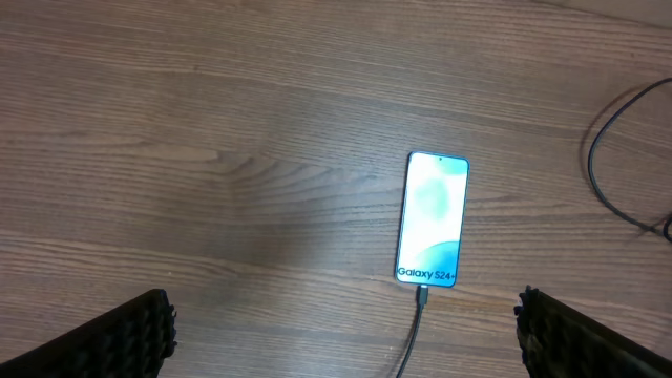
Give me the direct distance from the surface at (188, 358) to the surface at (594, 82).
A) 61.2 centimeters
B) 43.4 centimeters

A) 61.2 centimeters

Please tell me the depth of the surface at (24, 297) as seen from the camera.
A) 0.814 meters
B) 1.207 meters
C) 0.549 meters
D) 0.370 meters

D) 0.370 meters

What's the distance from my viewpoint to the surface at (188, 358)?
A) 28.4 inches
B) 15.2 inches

B) 15.2 inches

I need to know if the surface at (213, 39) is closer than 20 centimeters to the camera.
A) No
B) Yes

A) No

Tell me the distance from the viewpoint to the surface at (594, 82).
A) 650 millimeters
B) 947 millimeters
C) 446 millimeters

C) 446 millimeters

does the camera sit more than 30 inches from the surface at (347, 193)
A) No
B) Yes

A) No

